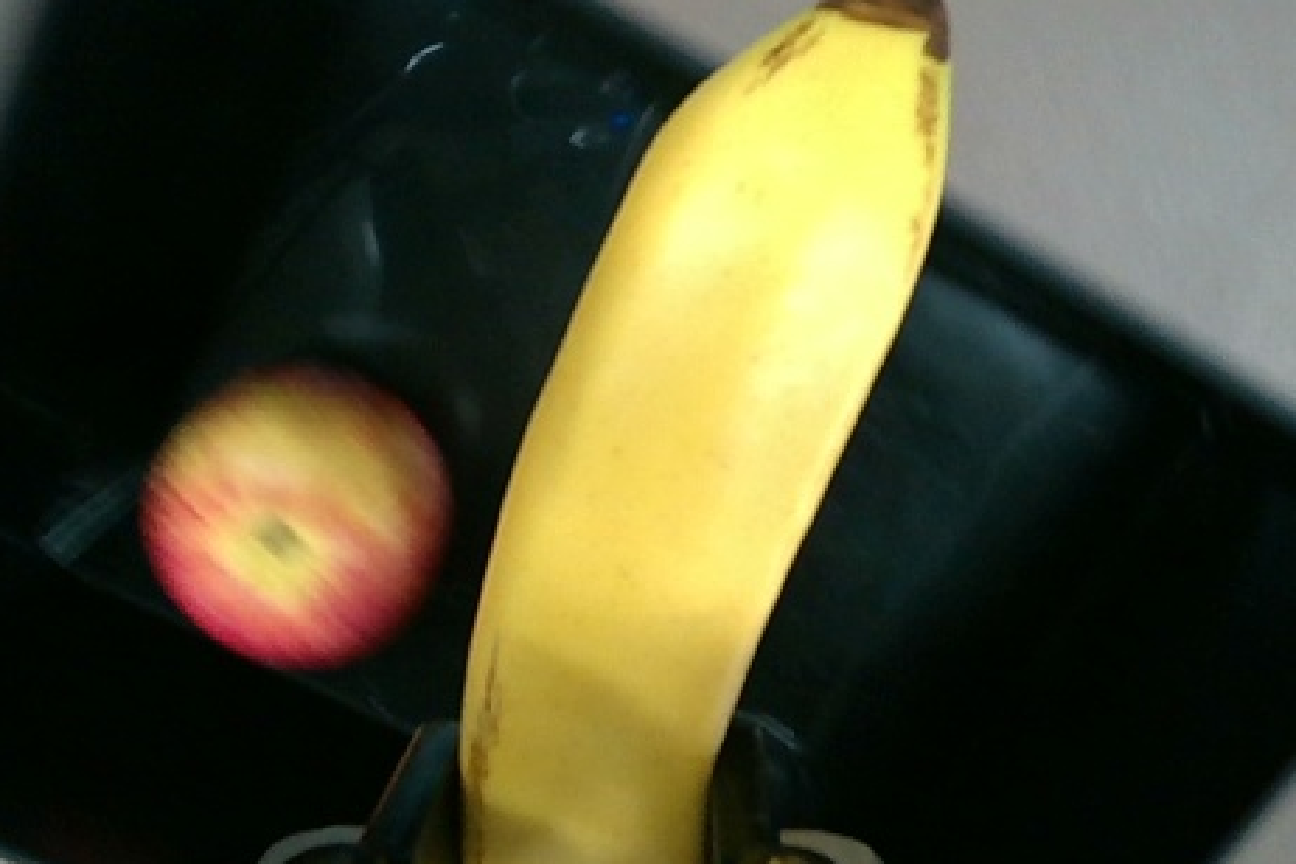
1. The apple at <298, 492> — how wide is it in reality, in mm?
76 mm
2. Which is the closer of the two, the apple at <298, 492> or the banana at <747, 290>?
The banana
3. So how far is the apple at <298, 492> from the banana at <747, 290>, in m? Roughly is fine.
0.19 m
